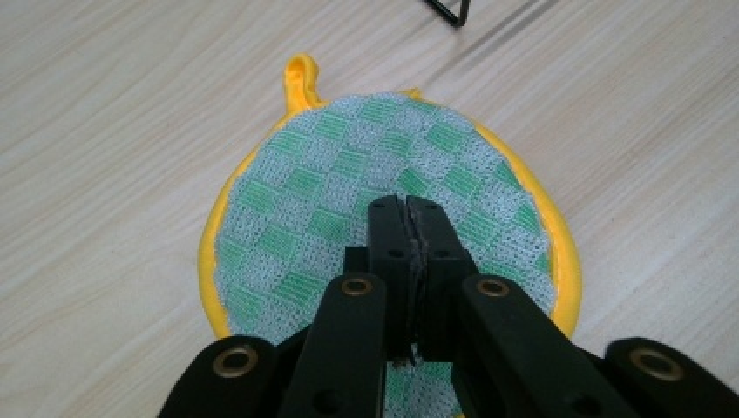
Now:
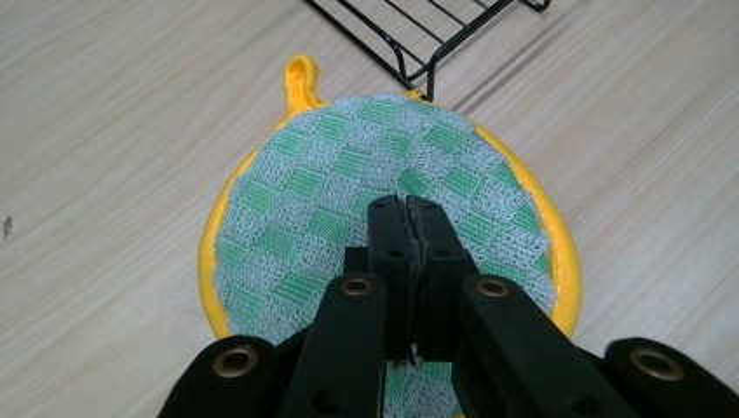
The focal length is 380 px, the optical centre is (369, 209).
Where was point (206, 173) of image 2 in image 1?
[196, 100]
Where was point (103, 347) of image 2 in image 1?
[76, 292]
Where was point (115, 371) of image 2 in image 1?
[90, 320]
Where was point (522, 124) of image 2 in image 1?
[568, 54]
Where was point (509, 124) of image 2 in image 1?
[554, 53]
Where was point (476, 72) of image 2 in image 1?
out of view
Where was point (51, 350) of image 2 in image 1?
[16, 294]
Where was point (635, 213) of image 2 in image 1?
[700, 160]
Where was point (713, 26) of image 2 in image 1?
out of view
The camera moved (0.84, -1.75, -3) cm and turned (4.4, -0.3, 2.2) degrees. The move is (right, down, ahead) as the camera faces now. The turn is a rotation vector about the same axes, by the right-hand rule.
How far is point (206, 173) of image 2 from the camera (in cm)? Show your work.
Match in image 1: (196, 100)
Lens distortion: small
Corrected for the turn = (196, 100) rotated by (-4.4, 0.3, -2.2) degrees = (198, 138)
Disparity in y = 138 - 173 = -35 px
Pixels from centre = 138 - 209 = -71 px
Depth = (focal length * move down - pixels from centre * move ahead) / disparity = (380 * (-1.75) - (-71) * (-3)) / (-35) = (-665 - 213) / (-35) = -878 / (-35) = 25.1 cm
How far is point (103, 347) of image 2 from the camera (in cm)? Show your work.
Match in image 1: (76, 292)
Lens distortion: small
Corrected for the turn = (76, 292) rotated by (-4.4, 0.3, -2.2) degrees = (77, 334)
Disparity in x = 77 - 103 = -26 px
Pixels from centre = 77 - 369 = -292 px
Depth = (focal length * move right - pixels from centre * move ahead) / disparity = (380 * 0.84 - (-292) * (-3)) / (-26) = (319.2 - 876) / (-26) = -556.8 / (-26) = 21.4 cm
